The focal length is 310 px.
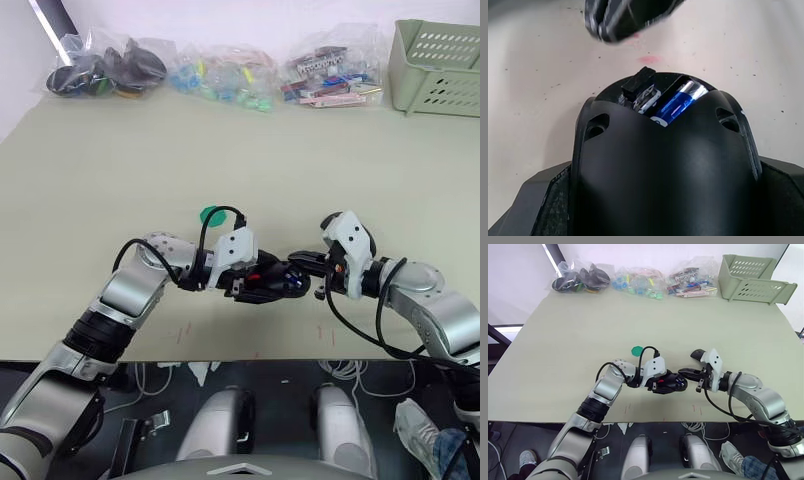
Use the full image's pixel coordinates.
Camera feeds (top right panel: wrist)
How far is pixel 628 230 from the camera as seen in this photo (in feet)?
0.246

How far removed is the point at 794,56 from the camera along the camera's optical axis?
0.154 metres

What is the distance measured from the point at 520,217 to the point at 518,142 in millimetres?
64

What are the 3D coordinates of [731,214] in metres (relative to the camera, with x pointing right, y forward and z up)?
(0.022, 0.079, -0.026)

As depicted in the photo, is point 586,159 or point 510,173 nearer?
point 586,159

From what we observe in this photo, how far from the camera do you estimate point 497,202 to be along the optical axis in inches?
4.09

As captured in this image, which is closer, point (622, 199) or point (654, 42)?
point (622, 199)

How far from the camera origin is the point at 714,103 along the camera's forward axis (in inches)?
3.99

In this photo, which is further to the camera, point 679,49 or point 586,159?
point 679,49

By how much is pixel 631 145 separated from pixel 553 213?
30mm

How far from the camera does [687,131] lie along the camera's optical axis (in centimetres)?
9.1

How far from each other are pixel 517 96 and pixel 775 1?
0.151 metres

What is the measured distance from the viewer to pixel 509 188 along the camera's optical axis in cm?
10.7

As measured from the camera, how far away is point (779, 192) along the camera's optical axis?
8.0 centimetres

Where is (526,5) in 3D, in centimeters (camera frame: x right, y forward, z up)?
(-6.7, 17.1, 6.3)

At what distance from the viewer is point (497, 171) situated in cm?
11.1
